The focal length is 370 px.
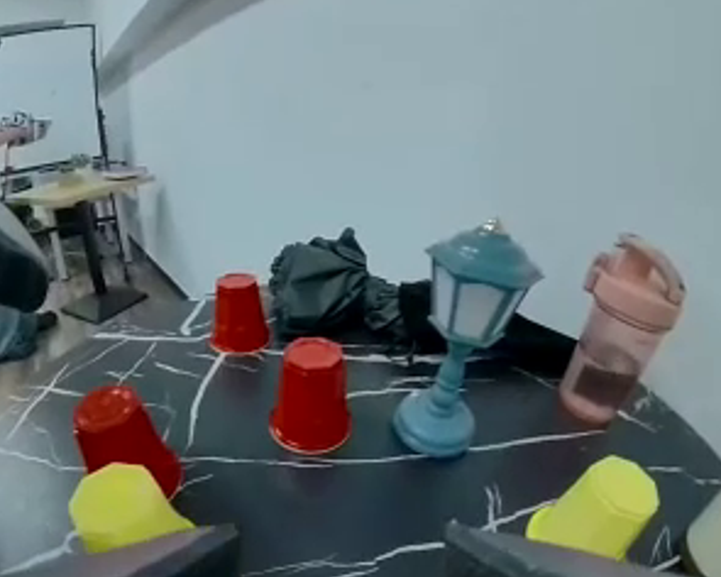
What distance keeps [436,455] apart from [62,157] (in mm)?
2874

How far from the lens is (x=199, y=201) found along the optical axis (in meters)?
1.527

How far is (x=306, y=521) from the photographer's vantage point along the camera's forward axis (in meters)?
0.223

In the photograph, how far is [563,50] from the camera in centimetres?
44.5

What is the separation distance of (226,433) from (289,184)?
2.676 feet

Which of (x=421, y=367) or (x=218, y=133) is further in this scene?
(x=218, y=133)

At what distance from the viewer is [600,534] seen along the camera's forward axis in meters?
0.177

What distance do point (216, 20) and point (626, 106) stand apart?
4.219ft

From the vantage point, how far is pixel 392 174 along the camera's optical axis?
0.723 meters

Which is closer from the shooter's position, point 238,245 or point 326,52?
point 326,52

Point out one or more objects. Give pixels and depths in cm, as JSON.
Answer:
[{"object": "pink bottle", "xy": [626, 333], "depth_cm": 31.1}, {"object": "teal lamp", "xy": [458, 343], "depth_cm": 26.7}]

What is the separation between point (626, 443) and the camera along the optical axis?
0.320 m

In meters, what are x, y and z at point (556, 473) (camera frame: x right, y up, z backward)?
(0.178, -0.159, -0.282)

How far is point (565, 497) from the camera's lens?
21.3 cm

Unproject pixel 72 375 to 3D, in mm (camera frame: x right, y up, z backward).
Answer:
(-319, -86, -331)

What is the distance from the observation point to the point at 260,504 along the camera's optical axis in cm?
23.1

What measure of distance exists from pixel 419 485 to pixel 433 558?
0.063m

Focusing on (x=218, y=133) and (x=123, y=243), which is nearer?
(x=218, y=133)
